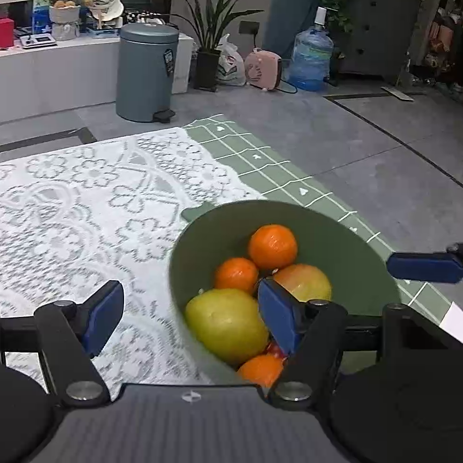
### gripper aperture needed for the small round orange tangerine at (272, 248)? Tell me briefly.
Something like 4.6 cm.

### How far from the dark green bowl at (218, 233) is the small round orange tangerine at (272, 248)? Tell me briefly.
Around 5.0 cm, point to point.

